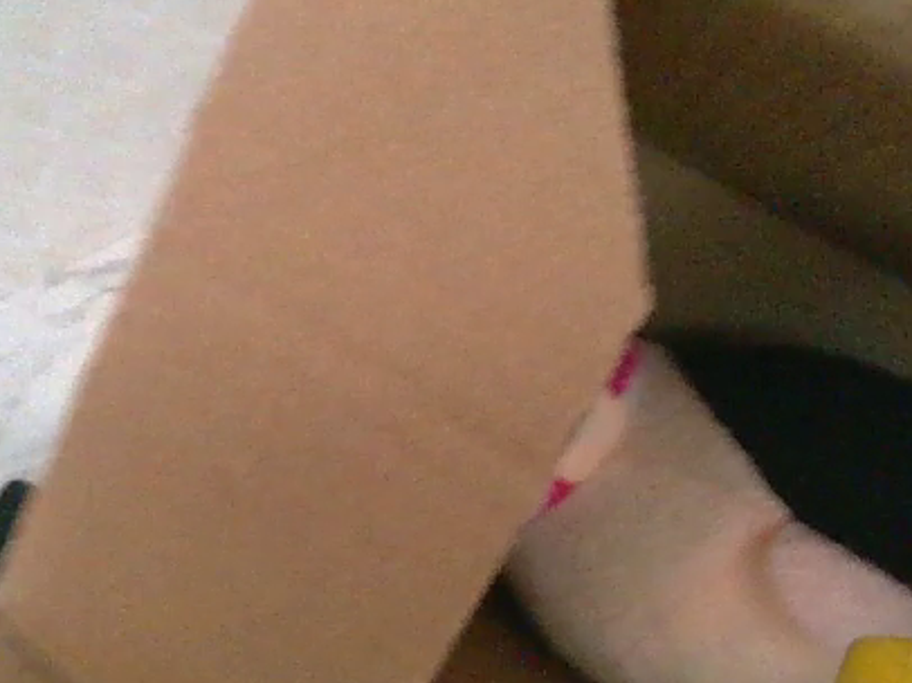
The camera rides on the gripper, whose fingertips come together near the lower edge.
From the end effector fingertips to the toy seen at (686,565) it is 0.108 metres.
